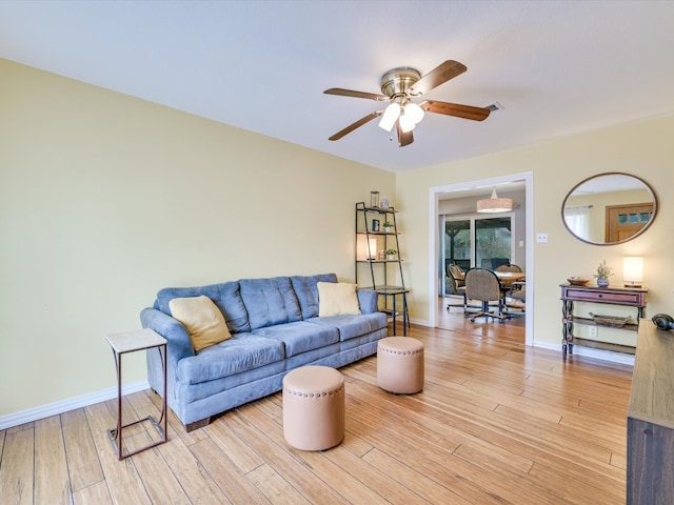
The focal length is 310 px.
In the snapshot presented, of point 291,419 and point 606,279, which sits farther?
point 606,279

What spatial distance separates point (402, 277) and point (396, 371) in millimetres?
2665

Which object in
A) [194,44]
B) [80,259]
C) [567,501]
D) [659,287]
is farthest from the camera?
[659,287]

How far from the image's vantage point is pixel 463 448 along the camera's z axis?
1912 mm

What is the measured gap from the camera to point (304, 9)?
5.56ft

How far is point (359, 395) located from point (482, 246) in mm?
6296

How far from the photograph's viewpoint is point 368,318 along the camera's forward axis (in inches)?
137

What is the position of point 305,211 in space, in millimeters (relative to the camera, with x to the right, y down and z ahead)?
(-400, -522, 4035)

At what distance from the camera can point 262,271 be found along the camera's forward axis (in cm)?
359

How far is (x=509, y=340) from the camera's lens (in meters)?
4.21

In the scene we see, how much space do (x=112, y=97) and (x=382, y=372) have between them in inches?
126

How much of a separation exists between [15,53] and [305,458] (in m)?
3.21

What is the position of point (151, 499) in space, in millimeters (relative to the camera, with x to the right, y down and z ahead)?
(-915, 1216, 1542)

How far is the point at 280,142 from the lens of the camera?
12.3 feet

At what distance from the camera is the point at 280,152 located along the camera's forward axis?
12.3 ft

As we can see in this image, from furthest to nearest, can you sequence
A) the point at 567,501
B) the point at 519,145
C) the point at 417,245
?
the point at 417,245 → the point at 519,145 → the point at 567,501

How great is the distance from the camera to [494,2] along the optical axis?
5.39 ft

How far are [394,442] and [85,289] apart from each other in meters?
2.54

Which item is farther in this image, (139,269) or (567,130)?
(567,130)

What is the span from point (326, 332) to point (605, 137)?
3647mm

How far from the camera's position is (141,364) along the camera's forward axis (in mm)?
2721

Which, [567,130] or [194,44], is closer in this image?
[194,44]

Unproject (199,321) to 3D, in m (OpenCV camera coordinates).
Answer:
(-1.10, 0.55, 2.51)
